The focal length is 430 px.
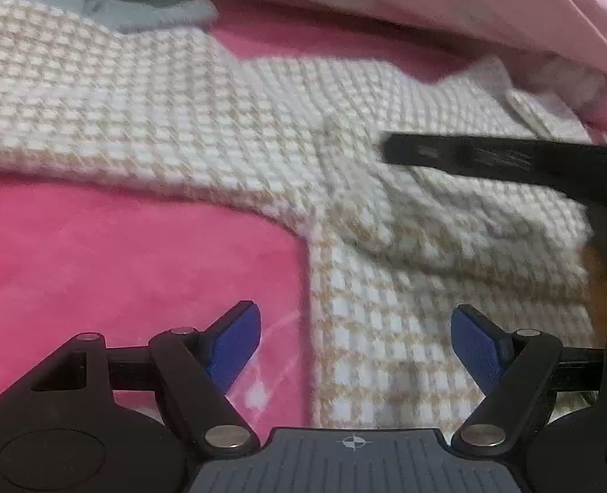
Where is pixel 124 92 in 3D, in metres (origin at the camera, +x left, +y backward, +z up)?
(0.108, -0.228, 0.088)

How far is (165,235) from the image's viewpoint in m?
0.179

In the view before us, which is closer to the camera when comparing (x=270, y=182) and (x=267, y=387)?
(x=267, y=387)

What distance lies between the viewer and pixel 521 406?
0.065m

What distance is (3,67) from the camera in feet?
0.639

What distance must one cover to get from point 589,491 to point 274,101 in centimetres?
25.4

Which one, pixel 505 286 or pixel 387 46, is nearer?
pixel 505 286

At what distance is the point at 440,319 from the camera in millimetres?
186

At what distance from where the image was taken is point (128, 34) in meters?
0.273

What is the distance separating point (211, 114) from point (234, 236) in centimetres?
8.7

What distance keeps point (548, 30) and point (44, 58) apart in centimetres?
42.9

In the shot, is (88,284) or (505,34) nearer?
(88,284)

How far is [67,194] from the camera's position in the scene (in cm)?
17.2

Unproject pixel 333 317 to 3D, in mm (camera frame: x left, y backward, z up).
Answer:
(-11, -161, -27)

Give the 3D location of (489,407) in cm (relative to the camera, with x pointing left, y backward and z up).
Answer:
(-3.1, -6.6, -2.9)

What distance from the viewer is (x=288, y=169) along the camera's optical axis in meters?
0.223

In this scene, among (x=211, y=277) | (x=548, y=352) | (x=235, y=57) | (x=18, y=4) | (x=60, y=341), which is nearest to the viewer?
(x=548, y=352)

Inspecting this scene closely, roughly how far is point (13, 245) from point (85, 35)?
0.537 ft

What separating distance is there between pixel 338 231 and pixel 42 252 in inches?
5.05

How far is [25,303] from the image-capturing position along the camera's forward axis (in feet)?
0.444

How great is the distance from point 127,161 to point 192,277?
6.1 cm

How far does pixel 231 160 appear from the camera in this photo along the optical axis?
21.2 cm

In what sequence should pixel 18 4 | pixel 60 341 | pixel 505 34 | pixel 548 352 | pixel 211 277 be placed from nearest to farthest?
pixel 548 352 → pixel 60 341 → pixel 211 277 → pixel 18 4 → pixel 505 34
